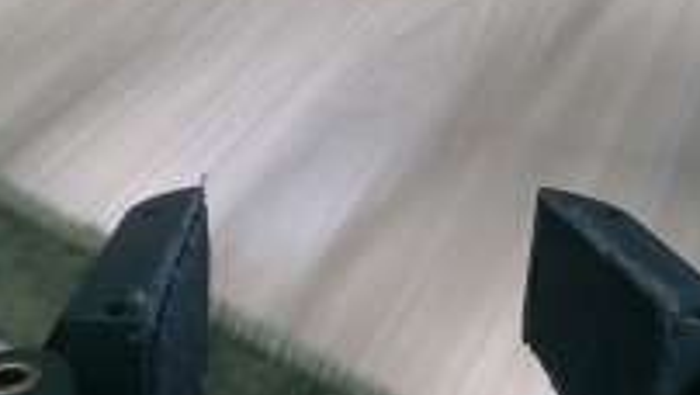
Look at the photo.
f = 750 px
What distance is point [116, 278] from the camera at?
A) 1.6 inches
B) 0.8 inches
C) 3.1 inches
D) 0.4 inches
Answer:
C
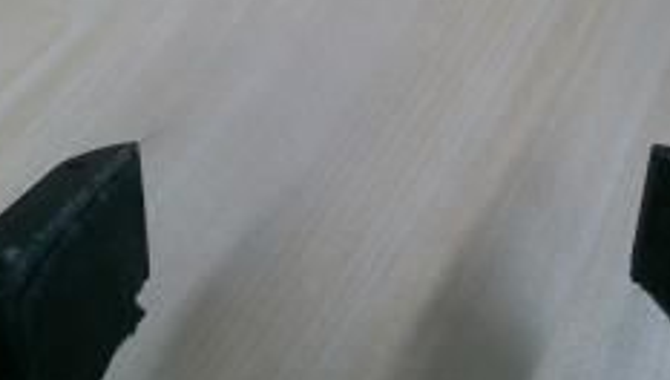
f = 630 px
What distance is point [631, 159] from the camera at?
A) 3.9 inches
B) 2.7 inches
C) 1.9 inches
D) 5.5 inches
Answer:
D
